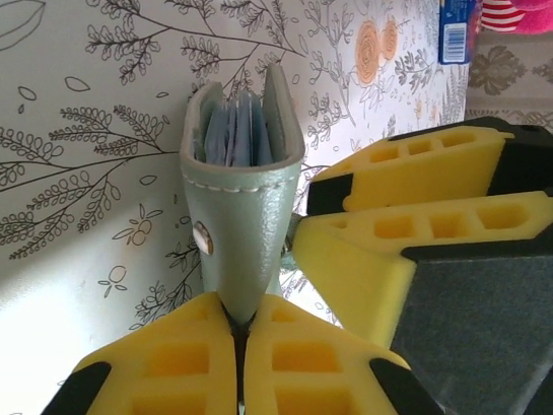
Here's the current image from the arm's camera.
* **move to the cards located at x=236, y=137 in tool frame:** Left: 0 millimetres, then up: 32 millimetres, then forward: 36 millimetres
